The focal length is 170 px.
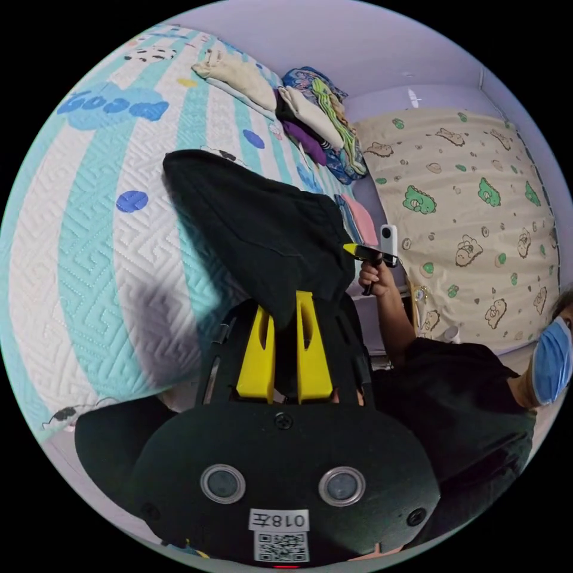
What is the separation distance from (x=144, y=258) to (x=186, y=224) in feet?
0.267

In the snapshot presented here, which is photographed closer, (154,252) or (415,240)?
(154,252)

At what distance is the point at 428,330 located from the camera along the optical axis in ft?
3.976

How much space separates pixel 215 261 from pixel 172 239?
0.245 ft

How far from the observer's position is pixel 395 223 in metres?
1.180

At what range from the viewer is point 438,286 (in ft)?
3.657

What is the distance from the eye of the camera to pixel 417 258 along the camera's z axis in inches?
46.39

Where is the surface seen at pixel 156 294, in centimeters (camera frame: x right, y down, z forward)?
(-16.0, 0.3, 16.8)

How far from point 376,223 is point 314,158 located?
0.846 m

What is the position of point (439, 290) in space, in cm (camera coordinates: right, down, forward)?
(132.3, -1.6, 111.3)

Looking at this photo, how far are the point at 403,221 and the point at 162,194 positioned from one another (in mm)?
1569

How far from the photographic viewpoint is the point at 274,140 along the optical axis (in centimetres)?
48.5

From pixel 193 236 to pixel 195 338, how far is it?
147mm

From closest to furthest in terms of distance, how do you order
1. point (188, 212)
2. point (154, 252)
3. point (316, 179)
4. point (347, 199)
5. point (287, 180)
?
point (154, 252) < point (188, 212) < point (287, 180) < point (316, 179) < point (347, 199)

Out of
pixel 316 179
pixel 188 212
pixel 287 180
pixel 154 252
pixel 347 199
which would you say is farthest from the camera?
pixel 347 199

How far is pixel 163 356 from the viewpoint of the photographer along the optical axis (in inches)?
6.53

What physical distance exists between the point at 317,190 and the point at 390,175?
928 mm

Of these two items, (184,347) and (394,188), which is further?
(394,188)

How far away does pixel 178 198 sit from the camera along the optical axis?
19.8 cm

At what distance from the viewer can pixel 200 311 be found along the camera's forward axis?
219mm

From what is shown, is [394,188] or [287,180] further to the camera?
[394,188]

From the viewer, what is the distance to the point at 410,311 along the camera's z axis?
1000 millimetres

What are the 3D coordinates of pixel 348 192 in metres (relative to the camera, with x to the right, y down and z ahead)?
(0.575, -0.947, 1.377)
